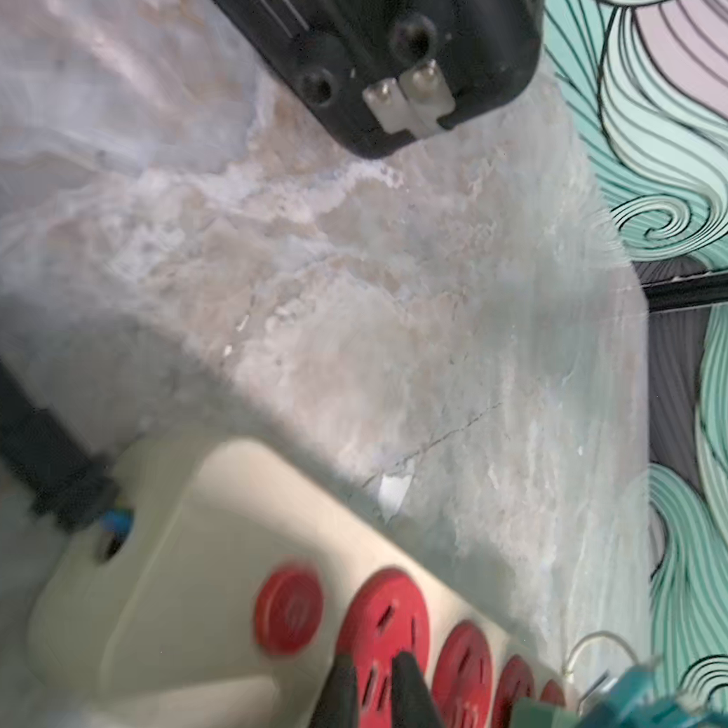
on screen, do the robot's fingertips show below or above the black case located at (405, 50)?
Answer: The robot's fingertips appear below the black case located at (405, 50) in the picture.
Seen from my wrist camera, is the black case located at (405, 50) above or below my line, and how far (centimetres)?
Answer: 10.7 centimetres up.
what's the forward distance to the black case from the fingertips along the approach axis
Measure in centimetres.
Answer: 7.3 centimetres ahead.
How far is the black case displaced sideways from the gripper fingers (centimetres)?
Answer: Close to 0.7 centimetres to the right.
